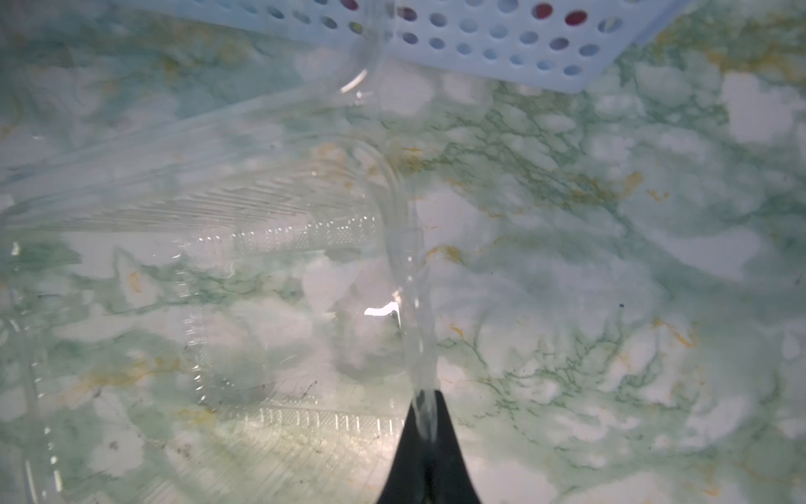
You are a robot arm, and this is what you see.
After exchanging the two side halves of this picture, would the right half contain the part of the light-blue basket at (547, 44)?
No.
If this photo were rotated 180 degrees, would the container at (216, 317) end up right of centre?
Yes.
